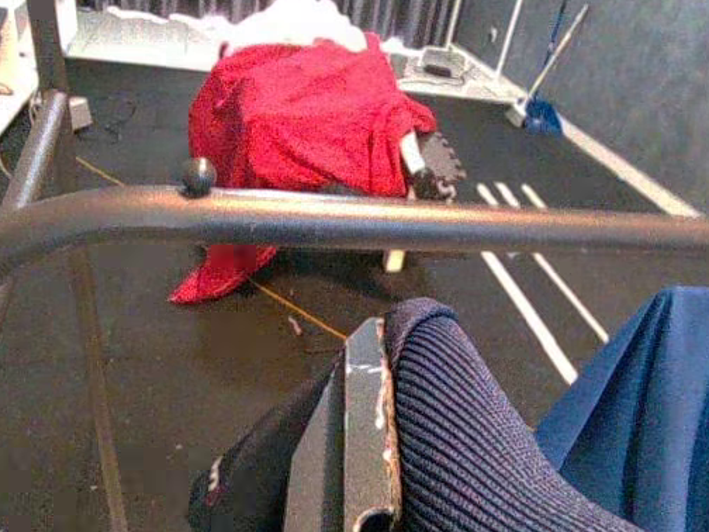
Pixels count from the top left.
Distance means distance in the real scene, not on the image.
The estimated distance from pixel (329, 106) to pixel (419, 429) is 1206 millimeters.
Pixel (419, 429) has a depth from the camera of 73 millimeters.
In this photo, of pixel (307, 58) and pixel (308, 494), the one closer to the camera is pixel (308, 494).
Of the pair pixel (329, 106) and pixel (637, 490), the one farther out is pixel (329, 106).
The z-distance from the camera to pixel (286, 103) is 1196 millimeters.
The 3D distance between pixel (637, 490) and pixel (307, 58) comes to 1173 millimeters.
The distance between the camera and pixel (339, 106) comes out to 1225 millimeters.
